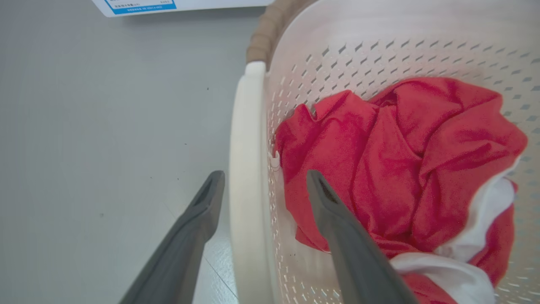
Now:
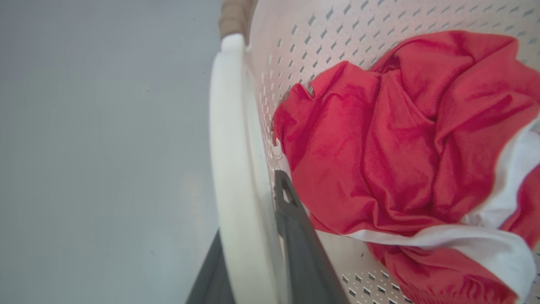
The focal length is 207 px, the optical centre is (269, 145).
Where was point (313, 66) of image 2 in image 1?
[319, 90]
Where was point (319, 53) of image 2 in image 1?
[326, 80]
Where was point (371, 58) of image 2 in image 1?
[373, 91]
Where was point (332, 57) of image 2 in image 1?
[338, 85]
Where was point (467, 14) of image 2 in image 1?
[461, 66]
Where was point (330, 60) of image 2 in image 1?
[335, 87]
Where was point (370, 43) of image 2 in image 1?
[372, 78]
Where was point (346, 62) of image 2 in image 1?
[349, 91]
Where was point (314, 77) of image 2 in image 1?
[318, 100]
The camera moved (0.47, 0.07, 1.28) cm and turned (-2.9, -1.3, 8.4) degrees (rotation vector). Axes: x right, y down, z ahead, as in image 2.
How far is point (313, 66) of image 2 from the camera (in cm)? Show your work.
Same point in image 1: (319, 90)
Lens distortion: small
With the camera's turn undone = (319, 90) rotated by (2.9, 1.3, -8.4) degrees = (315, 71)
Parallax in y = 71 − 66 = 5 px, too small to triangulate
Depth ≈ 16.2 cm
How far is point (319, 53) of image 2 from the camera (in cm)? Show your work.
Same point in image 1: (326, 80)
Lens distortion: small
With the camera's turn undone = (326, 80) rotated by (2.9, 1.3, -8.4) degrees = (321, 60)
Parallax in y = 60 − 53 = 7 px, too small to triangulate
Depth ≈ 15.1 cm
